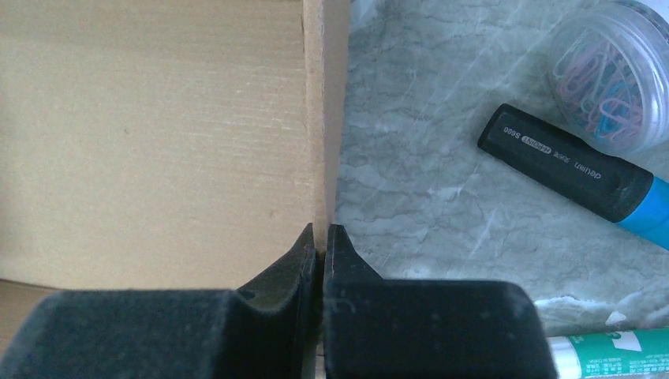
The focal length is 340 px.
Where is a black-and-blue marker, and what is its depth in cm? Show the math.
Location: (605, 183)
Edges: (571, 199), (595, 150)
Span in the image = sqrt((595 - 571)^2 + (199 - 150)^2) = 55 px
Real span ≈ 2.4 cm
Depth = focal length * real span / span in the image = 340 * 2.4 / 55 = 14.8 cm
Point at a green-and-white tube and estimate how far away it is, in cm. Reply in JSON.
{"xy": [618, 353], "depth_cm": 16.2}
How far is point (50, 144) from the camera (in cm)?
18.9
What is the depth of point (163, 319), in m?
0.031
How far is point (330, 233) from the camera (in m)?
0.125
